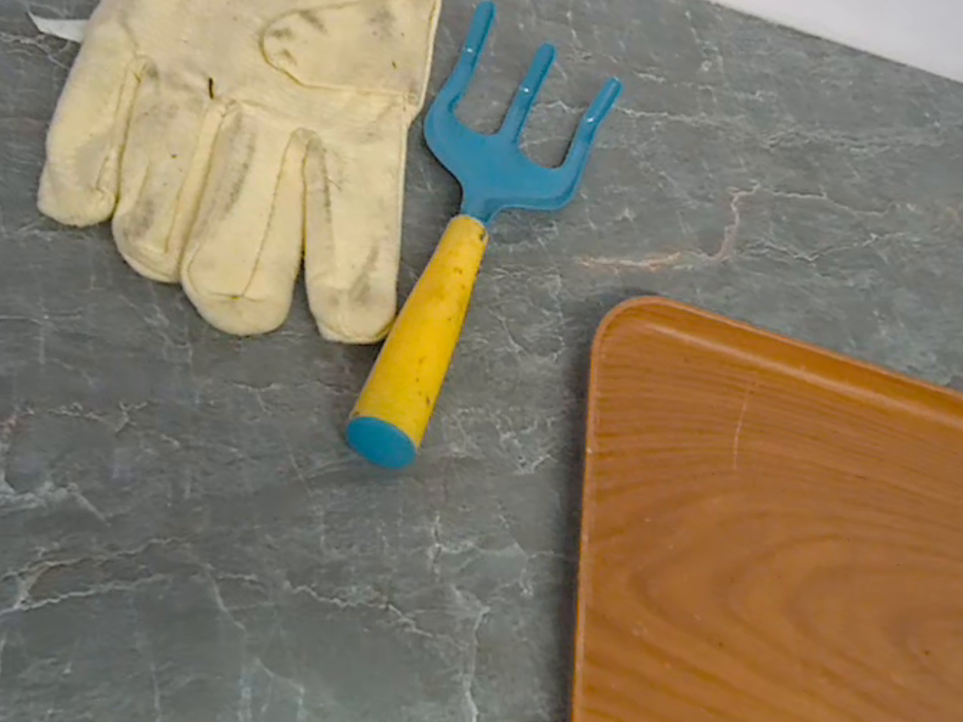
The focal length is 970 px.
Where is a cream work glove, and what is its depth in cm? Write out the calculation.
Pixel: (259, 40)
Endpoints: (84, 32), (407, 136)
Size in pixels = sqrt((407 - 84)**2 + (136 - 32)**2) = 339 px
Physical size ~ 12.8 cm
Depth = focal length * physical size / size in pixels = 970 * 12.8 / 339 = 36.6 cm
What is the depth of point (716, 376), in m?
0.40
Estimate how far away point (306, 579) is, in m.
0.30
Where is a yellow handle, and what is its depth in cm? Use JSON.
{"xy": [393, 412], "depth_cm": 31.9}
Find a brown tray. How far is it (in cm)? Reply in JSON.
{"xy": [900, 597], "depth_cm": 37.8}
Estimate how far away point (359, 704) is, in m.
0.29
